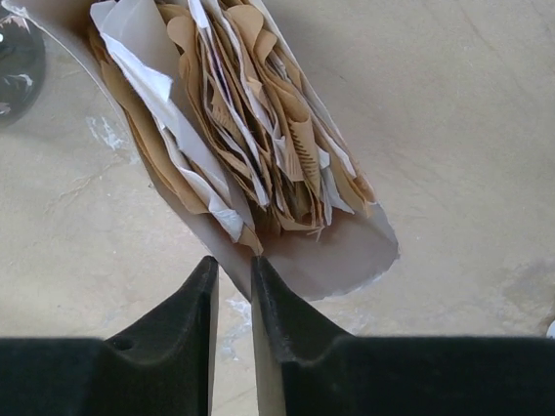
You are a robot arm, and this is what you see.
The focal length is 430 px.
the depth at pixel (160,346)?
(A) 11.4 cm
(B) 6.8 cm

(B)

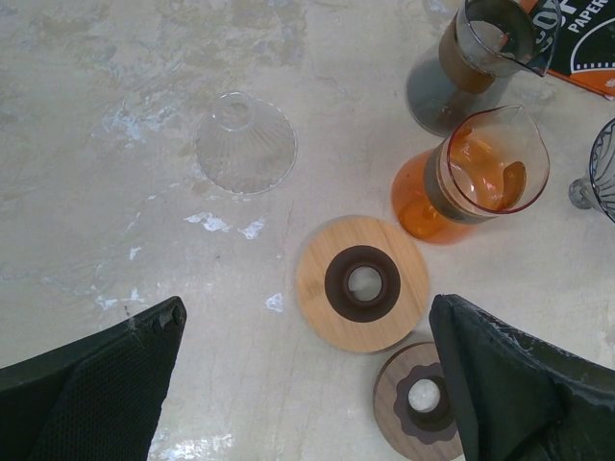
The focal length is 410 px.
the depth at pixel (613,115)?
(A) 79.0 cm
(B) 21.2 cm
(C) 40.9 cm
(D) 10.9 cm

(C)

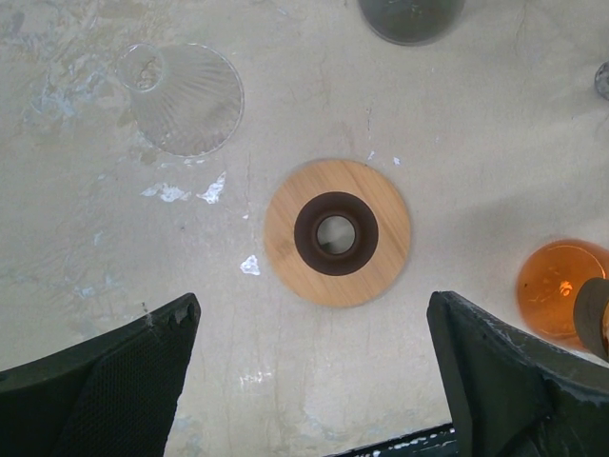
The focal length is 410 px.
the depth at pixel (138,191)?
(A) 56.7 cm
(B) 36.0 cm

(B)

